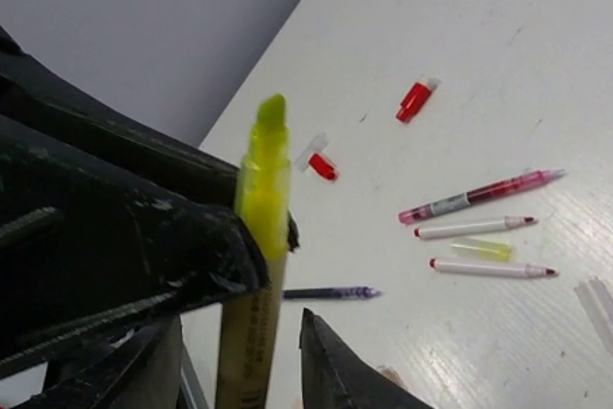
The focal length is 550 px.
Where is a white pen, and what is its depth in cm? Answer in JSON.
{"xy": [473, 227], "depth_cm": 39.6}
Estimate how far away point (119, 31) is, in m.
0.648
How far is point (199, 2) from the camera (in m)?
0.662
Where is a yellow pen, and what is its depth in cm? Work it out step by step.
Pixel: (249, 322)
Edges: (222, 308), (278, 315)
Size in pixels = sqrt((278 - 222)^2 + (315 - 308)^2) = 56 px
Actual size ≈ 1.0 cm
Distance from the camera = focal length * actual size / size in pixels = 550 * 1.0 / 56 = 9.8 cm
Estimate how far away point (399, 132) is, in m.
0.479
